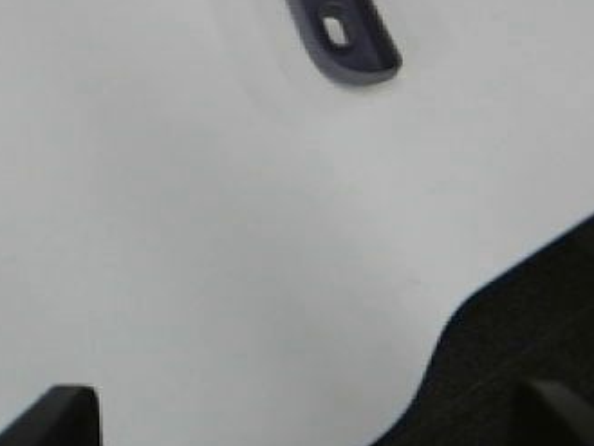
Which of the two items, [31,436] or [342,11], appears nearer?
[31,436]

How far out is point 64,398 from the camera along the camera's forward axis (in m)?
0.111

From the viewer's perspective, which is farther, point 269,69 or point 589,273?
point 589,273

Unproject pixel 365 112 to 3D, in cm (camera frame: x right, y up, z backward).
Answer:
(2.7, 4.4, -35.5)

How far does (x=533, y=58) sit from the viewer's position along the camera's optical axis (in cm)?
36.2

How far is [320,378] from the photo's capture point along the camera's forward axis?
0.326 meters

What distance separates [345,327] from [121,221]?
94 millimetres

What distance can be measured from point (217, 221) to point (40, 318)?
0.074 metres

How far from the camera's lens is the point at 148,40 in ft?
1.190

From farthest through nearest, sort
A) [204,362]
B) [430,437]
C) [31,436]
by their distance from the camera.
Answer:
1. [430,437]
2. [204,362]
3. [31,436]

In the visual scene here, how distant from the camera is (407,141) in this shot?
0.351 metres

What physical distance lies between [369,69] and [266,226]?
0.074 metres

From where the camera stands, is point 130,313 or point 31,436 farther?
point 130,313

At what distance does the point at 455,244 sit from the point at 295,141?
0.074 metres

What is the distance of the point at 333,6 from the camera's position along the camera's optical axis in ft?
1.179

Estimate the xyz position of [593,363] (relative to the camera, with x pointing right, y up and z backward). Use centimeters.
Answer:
(33.4, -15.9, -100.9)

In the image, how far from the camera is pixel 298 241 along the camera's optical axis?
0.340m

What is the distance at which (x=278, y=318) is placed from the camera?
33.1 centimetres

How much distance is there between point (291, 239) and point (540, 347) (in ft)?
2.412

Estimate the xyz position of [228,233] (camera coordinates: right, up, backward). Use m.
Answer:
(-0.026, -0.004, -0.340)

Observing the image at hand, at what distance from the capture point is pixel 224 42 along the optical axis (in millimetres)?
363

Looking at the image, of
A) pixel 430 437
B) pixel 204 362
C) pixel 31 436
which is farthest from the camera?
pixel 430 437

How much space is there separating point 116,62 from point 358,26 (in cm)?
9.8
